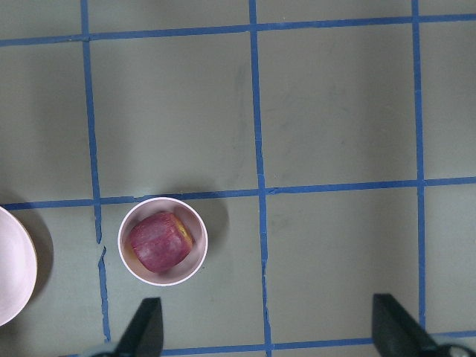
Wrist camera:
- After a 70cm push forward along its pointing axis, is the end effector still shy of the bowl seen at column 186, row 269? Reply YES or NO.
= NO
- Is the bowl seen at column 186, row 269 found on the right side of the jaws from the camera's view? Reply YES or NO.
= NO
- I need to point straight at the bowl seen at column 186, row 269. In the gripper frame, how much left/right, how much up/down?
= 8.9cm left, then 10.1cm down
